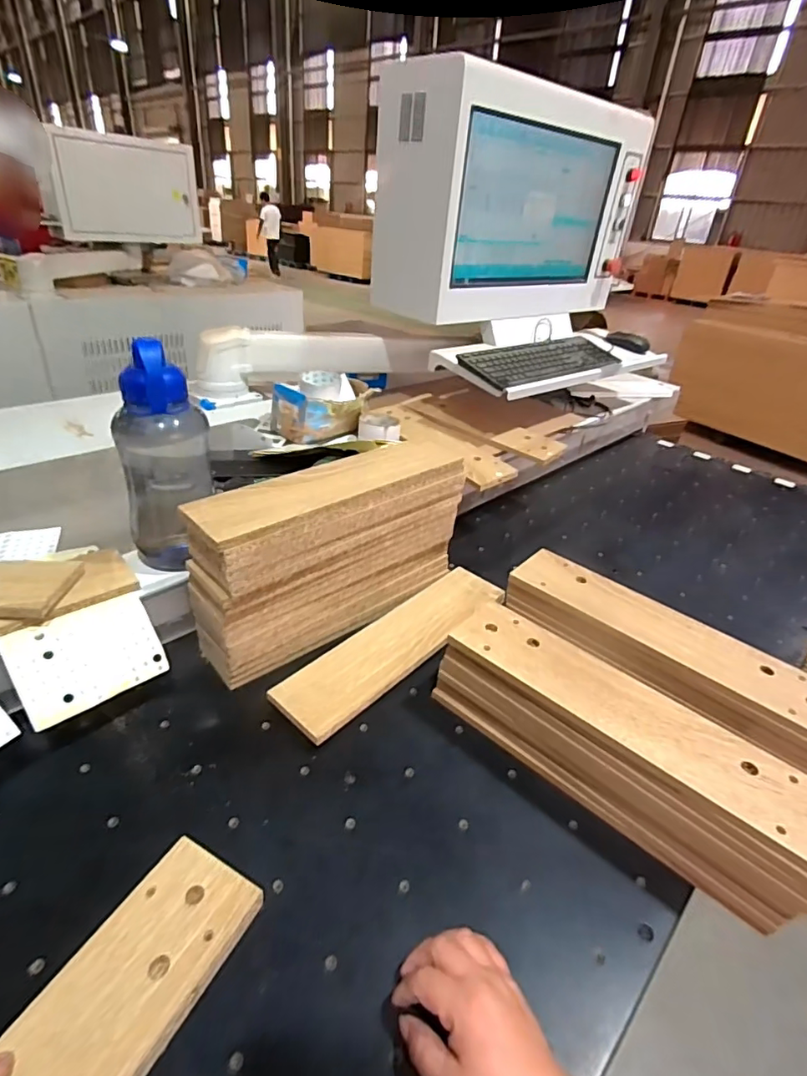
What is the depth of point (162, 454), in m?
0.55
